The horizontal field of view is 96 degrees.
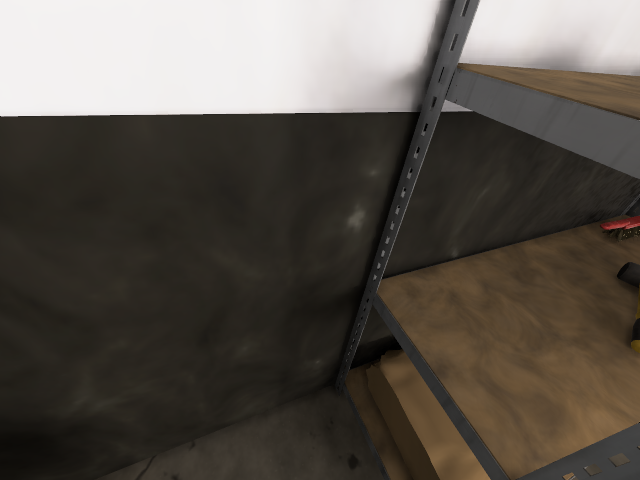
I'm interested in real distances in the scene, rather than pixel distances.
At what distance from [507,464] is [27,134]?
0.75 m

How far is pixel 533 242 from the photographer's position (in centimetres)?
91.7

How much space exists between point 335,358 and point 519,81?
83.9cm

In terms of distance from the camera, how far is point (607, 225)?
907 millimetres

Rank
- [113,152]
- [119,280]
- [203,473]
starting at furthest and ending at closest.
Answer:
[203,473] → [119,280] → [113,152]

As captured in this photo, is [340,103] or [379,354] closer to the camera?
[340,103]

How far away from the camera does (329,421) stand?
96.8 cm

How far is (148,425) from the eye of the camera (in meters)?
0.73

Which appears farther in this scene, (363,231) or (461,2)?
(363,231)

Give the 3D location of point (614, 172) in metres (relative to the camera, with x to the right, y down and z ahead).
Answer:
(0.910, -0.209, 0.892)

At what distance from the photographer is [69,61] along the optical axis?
27.3 centimetres

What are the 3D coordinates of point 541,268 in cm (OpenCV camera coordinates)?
(62.9, 8.1, 81.9)

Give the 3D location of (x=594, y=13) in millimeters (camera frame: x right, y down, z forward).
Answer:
(460, -379, 484)

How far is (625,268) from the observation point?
2.632ft

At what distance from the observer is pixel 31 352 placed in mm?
455

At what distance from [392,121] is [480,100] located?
4.97 inches

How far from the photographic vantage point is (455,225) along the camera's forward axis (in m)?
0.72

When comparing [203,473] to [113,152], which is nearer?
[113,152]

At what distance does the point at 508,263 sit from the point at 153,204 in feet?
2.89

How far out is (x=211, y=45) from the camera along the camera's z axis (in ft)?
1.01

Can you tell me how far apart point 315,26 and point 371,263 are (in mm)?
473

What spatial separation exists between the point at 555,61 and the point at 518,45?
115 millimetres

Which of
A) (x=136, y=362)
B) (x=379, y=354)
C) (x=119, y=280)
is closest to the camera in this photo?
(x=119, y=280)
